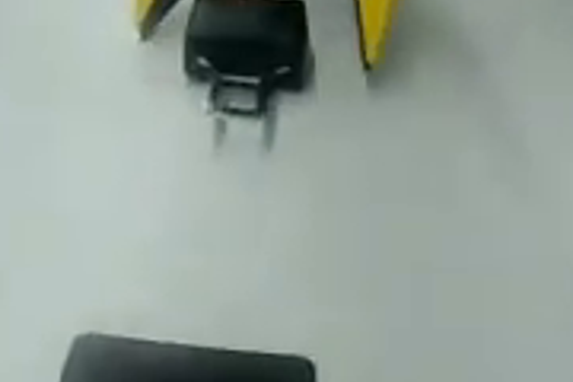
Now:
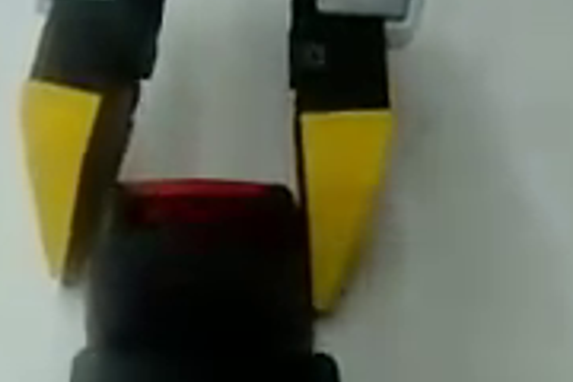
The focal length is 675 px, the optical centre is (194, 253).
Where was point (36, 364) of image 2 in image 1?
[48, 340]
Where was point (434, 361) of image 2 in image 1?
[424, 371]
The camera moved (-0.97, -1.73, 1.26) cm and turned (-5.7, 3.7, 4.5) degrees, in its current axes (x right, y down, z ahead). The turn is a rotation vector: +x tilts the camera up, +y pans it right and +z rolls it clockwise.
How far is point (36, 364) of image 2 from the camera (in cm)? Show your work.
Same point in image 1: (48, 340)
Lens distortion: small
Corrected for the turn = (48, 340) rotated by (5.7, -3.7, -4.5) degrees = (8, 286)
Shift in y = 286 - 364 = -78 px
Pixels from centre = 286 - 253 = 33 px
Depth = (focal length * move down - pixels from centre * move ahead) / shift = (675 * (-1.73) - 33 * 1.26) / (-78) = (-1167.75 - 41.58) / (-78) = -1209.33 / (-78) = 15.5 cm
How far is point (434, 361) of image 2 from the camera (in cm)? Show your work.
Same point in image 1: (424, 371)
Lens distortion: too large to triangulate
Depth by eye: about 15.9 cm
